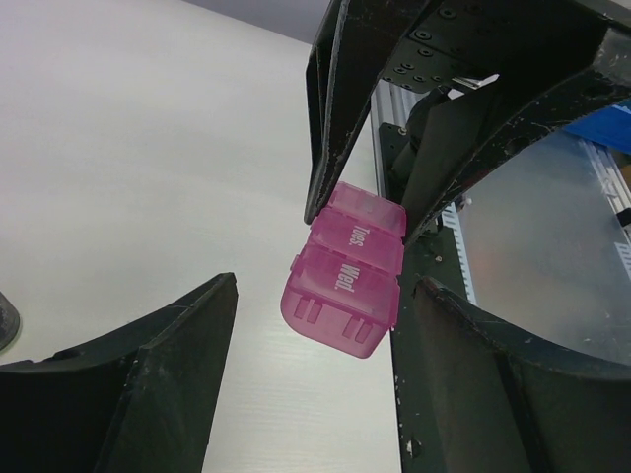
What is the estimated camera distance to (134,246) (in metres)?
0.381

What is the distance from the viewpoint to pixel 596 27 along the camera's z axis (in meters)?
0.105

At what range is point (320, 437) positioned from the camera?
357mm

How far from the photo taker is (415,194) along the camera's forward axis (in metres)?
0.185

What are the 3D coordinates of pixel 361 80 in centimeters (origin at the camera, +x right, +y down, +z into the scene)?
(1.4, -5.3, 12.9)

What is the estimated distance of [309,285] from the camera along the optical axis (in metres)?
0.131

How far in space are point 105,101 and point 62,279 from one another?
0.742 ft

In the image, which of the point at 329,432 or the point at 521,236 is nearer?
the point at 329,432

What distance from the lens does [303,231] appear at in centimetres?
46.2

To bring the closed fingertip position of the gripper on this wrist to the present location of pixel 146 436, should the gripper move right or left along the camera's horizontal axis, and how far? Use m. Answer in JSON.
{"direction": "left", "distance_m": 0.037}

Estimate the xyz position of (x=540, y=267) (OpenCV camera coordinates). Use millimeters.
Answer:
(332, 46, 576)

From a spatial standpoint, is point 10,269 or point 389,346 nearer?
point 10,269

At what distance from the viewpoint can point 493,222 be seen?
0.589 meters

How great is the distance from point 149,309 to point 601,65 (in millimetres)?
366

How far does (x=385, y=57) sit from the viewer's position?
4.71 inches

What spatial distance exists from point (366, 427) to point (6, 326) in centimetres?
31.8

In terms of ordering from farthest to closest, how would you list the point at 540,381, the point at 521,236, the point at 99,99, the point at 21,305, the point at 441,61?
the point at 521,236
the point at 99,99
the point at 21,305
the point at 441,61
the point at 540,381

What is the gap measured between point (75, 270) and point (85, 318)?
0.048 m

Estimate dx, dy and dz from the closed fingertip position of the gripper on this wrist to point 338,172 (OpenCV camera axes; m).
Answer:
(0.007, -0.046, 0.013)

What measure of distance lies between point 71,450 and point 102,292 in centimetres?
33.3

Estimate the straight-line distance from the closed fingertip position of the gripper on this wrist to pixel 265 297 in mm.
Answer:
266

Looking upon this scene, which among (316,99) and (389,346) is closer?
(316,99)

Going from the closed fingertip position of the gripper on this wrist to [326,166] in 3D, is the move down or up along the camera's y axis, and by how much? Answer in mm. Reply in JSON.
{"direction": "up", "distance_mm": 48}

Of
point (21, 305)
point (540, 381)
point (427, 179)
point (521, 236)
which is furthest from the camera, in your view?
point (521, 236)

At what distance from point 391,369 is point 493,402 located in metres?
0.355

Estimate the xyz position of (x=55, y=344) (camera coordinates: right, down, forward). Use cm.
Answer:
(-22.2, 9.0, 31.9)

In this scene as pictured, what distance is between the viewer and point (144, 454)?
7.8cm
